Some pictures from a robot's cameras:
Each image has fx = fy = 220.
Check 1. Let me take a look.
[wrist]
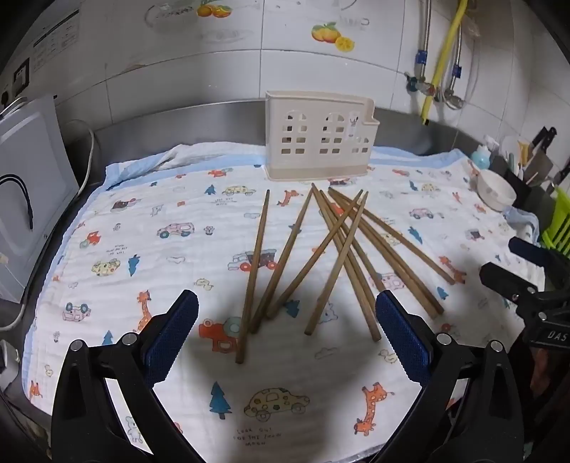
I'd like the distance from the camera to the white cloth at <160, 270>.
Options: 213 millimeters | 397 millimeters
213 millimeters
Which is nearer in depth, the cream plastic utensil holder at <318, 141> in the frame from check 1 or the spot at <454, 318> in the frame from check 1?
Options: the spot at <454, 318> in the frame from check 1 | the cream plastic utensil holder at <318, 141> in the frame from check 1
the spot at <454, 318> in the frame from check 1
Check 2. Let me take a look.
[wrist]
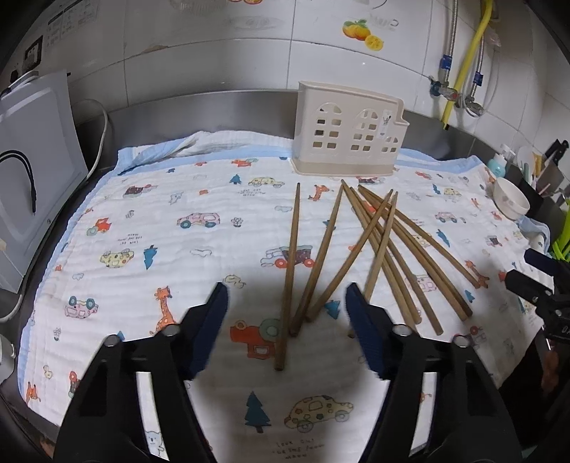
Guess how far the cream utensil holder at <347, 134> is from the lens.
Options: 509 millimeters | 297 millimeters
297 millimeters
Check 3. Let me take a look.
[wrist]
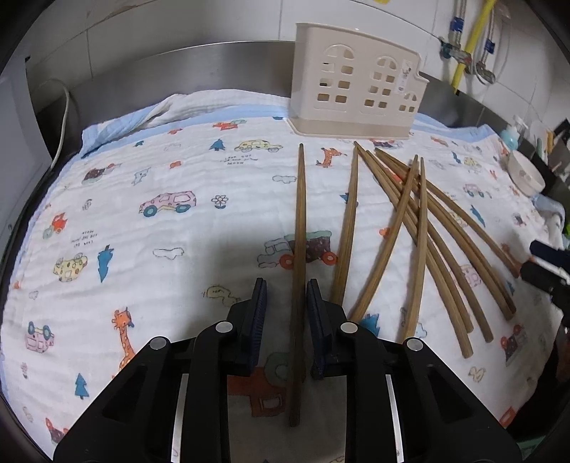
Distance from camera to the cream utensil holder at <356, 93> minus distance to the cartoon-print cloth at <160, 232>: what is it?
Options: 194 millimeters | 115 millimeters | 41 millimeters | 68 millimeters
68 millimeters
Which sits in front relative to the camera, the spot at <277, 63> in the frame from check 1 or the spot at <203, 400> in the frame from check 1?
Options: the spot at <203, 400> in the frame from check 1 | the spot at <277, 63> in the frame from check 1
the spot at <203, 400> in the frame from check 1
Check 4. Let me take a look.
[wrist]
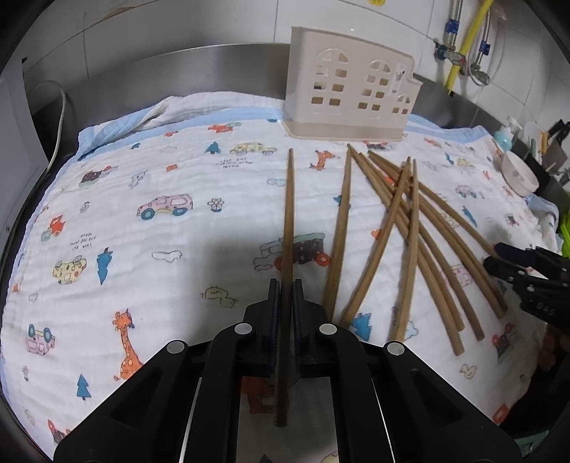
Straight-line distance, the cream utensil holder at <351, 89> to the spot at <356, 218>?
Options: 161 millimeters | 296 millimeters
161 millimeters
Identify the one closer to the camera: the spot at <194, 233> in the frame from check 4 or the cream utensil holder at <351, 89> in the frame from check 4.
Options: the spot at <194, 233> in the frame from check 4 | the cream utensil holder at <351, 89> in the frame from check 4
the spot at <194, 233> in the frame from check 4
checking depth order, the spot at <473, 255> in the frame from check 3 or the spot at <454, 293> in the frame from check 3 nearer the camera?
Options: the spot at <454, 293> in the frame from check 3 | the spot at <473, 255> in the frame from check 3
the spot at <454, 293> in the frame from check 3
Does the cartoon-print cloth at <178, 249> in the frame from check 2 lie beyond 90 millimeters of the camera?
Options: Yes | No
Yes
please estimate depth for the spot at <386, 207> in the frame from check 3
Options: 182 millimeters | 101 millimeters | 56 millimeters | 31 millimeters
182 millimeters
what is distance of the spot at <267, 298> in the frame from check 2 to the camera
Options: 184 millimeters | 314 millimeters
184 millimeters
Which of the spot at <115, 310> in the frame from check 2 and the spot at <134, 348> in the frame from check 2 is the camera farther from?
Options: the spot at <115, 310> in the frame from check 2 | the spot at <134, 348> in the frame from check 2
the spot at <115, 310> in the frame from check 2
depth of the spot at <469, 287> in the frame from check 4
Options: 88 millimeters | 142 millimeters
142 millimeters
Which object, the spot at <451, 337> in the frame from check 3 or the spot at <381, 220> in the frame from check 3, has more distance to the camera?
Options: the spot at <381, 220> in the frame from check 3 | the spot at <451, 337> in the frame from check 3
the spot at <381, 220> in the frame from check 3
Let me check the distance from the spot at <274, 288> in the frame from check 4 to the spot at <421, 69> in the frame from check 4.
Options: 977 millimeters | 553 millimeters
553 millimeters
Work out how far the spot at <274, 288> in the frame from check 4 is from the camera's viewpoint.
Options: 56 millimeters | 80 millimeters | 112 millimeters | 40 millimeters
112 millimeters
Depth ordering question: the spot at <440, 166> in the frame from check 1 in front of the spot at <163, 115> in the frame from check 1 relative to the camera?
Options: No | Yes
No
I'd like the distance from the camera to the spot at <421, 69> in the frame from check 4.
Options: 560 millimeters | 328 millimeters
328 millimeters
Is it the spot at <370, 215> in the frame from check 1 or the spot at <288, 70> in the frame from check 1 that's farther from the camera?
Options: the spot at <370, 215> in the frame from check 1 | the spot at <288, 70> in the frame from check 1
the spot at <288, 70> in the frame from check 1
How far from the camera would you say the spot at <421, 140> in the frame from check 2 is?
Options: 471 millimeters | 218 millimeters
471 millimeters
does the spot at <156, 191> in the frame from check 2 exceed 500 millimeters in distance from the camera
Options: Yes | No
No
